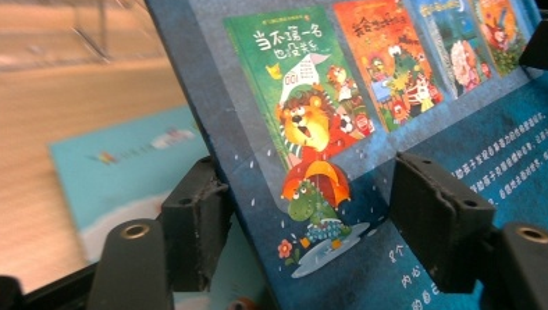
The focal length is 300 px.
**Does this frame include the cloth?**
No

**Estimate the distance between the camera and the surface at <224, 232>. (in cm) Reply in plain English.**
The distance from the camera to the surface at <224, 232> is 8.3 cm.

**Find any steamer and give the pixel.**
I don't see the steamer anywhere in the frame.

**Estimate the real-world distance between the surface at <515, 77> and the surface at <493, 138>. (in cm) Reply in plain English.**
In the real scene, the surface at <515, 77> and the surface at <493, 138> are separated by 4.5 cm, point to point.

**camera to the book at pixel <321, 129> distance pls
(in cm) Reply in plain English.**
The book at pixel <321, 129> sits 10.9 cm from the camera.

